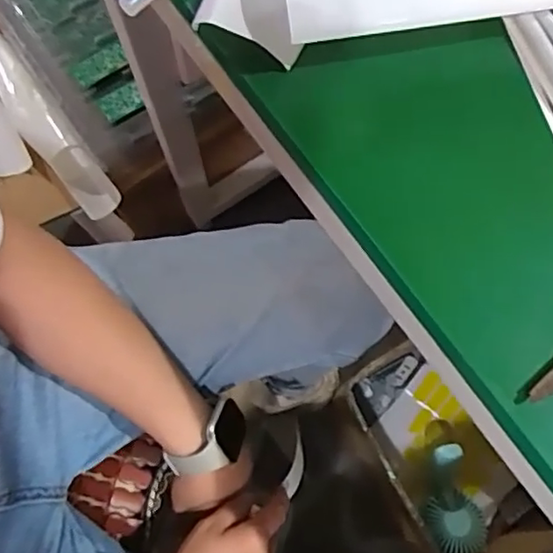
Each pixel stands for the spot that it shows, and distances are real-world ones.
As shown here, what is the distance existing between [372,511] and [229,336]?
2.099ft

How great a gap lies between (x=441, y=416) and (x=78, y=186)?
0.672 m

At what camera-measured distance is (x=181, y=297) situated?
500 millimetres

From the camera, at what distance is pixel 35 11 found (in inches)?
34.74

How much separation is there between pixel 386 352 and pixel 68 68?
597mm

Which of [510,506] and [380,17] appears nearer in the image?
[380,17]

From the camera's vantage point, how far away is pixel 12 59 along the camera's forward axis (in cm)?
88.1

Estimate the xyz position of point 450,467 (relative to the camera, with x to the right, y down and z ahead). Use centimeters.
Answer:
(27.7, 30.4, 98.2)

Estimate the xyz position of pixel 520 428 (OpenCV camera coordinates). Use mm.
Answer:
(111, 70, 282)

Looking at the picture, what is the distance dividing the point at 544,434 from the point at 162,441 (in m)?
0.291

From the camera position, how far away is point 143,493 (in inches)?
20.94

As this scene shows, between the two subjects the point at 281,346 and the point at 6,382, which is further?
the point at 281,346

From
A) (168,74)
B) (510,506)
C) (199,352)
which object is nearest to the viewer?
(199,352)

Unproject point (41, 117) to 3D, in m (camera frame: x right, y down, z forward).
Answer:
(-0.332, -0.224, 0.862)

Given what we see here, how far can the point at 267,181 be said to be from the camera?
105.5 cm

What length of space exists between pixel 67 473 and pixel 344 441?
0.614m

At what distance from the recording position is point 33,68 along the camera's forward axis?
2.840 feet

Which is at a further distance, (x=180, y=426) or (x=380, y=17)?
(x=180, y=426)

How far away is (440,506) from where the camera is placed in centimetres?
96.1

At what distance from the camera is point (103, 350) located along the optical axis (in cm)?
44.8

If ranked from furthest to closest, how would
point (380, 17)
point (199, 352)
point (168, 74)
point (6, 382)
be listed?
point (168, 74), point (199, 352), point (6, 382), point (380, 17)

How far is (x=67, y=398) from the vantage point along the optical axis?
0.481m
